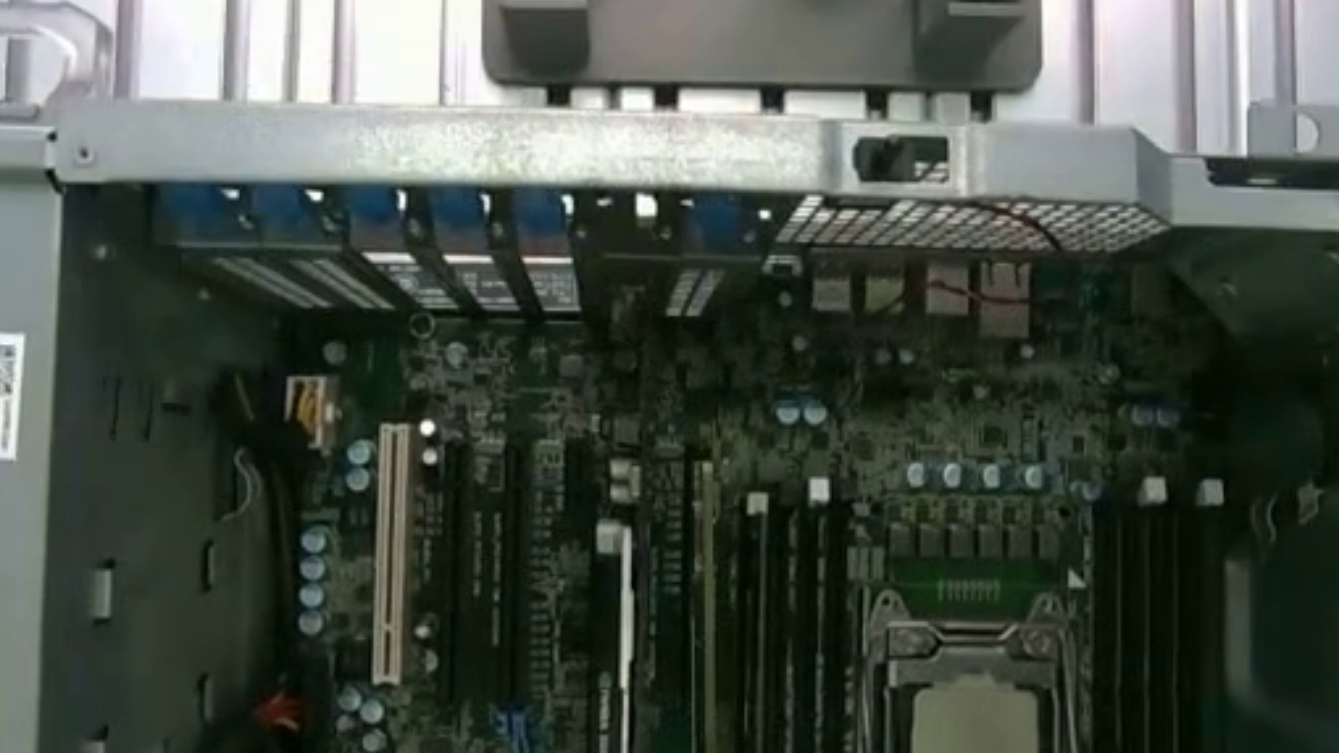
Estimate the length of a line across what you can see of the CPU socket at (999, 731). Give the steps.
True size: about 7.3 cm
Edge pixels: (866, 731), (1077, 731)
Size in pixels = 1077 - 866 = 211 px
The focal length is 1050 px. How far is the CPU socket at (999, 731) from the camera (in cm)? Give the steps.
Depth = focal length * true size / size in pixels = 1050 * 7.3 / 211 = 36.3 cm
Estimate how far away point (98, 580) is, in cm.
23.3
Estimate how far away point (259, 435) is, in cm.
29.9
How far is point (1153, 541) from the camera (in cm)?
36.2
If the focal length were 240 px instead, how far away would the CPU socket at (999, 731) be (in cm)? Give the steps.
Depth = focal length * true size / size in pixels = 240 * 7.3 / 211 = 8.3 cm
